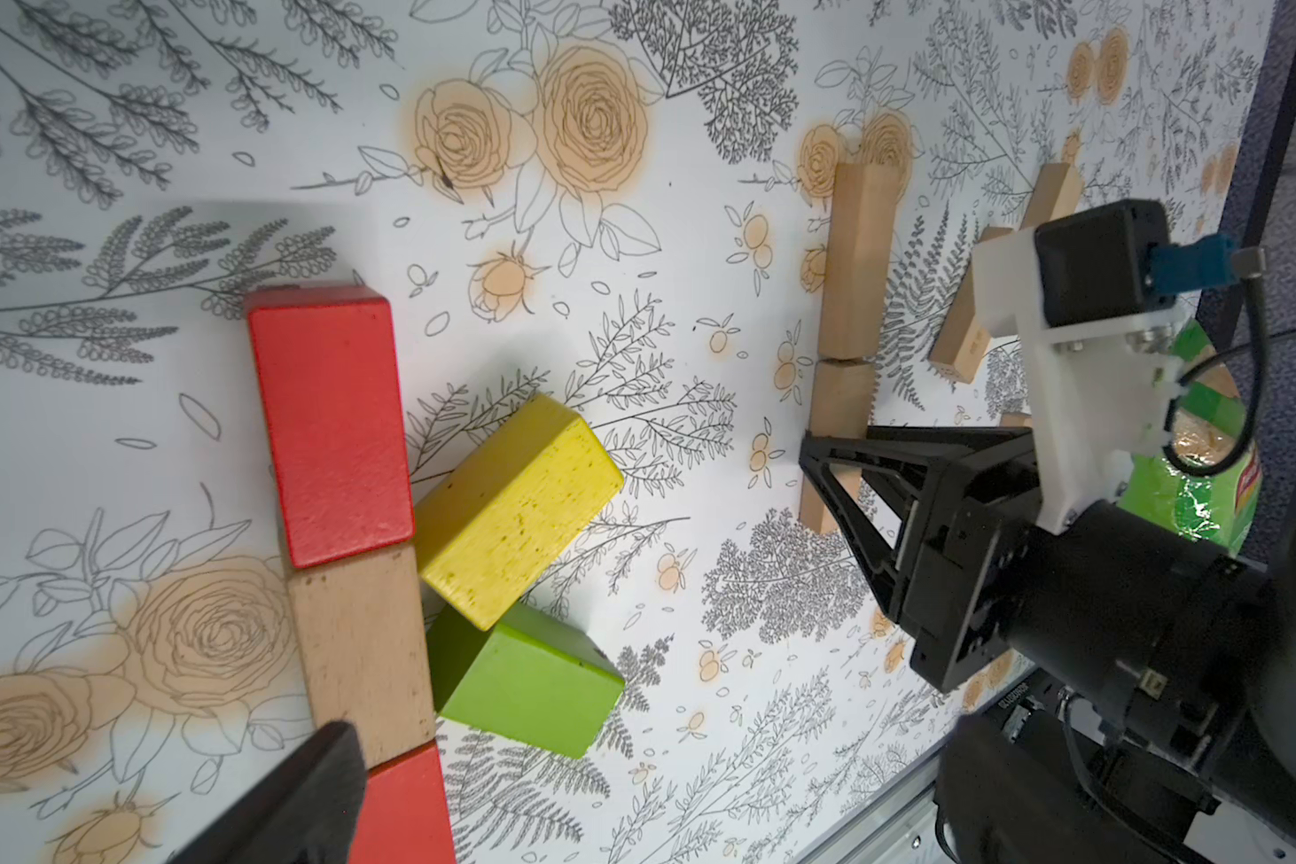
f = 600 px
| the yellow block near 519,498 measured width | 1.5 inches. |
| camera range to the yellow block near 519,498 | 6.6 inches. |
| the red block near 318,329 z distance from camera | 5.1 inches. |
